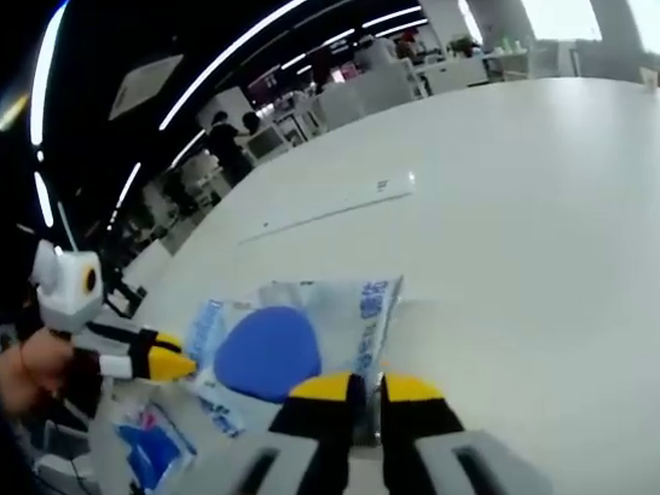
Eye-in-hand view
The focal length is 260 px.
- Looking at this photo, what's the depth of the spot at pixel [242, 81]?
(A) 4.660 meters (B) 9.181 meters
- A
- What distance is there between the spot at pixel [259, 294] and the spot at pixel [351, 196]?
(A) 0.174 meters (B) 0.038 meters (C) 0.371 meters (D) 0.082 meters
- A
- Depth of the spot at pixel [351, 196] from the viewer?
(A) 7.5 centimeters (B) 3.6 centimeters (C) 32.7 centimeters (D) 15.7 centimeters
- C
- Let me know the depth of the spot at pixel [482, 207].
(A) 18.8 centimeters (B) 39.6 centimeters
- A
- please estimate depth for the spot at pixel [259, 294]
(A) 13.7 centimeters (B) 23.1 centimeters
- B
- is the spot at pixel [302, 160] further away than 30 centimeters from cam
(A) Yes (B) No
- A
